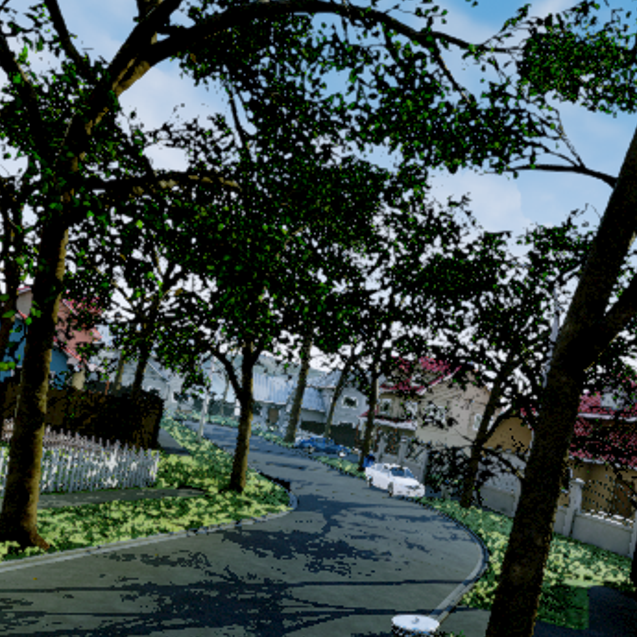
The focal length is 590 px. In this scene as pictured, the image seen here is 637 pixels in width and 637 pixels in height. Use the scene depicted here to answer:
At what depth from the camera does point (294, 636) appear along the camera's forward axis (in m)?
8.92

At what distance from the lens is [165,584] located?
10.7 metres

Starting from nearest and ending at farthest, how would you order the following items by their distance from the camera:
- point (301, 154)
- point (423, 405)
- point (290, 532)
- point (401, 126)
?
point (401, 126) → point (301, 154) → point (290, 532) → point (423, 405)

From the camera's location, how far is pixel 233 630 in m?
8.87

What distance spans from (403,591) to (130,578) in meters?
5.54

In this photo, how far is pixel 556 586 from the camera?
14153mm

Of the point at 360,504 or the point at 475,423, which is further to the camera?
the point at 475,423

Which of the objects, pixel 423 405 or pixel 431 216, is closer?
pixel 431 216

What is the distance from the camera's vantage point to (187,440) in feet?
131

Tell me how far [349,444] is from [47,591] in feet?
181

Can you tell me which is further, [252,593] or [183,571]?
[183,571]

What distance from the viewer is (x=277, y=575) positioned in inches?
479

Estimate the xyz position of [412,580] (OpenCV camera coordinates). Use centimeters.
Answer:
(220, 626, 1313)

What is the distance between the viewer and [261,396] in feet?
257

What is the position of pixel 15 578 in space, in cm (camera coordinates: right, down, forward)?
(-498, 439, 1015)

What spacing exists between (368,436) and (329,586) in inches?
1053

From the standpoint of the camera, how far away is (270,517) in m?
18.5

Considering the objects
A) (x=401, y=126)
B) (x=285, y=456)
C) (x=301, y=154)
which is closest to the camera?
(x=401, y=126)

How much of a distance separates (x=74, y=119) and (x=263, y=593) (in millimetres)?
9283

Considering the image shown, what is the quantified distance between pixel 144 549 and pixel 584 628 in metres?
9.56

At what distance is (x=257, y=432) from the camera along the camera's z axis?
6367 centimetres

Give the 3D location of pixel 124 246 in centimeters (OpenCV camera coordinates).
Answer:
(-213, -73, 739)

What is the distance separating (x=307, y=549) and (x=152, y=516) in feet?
13.9
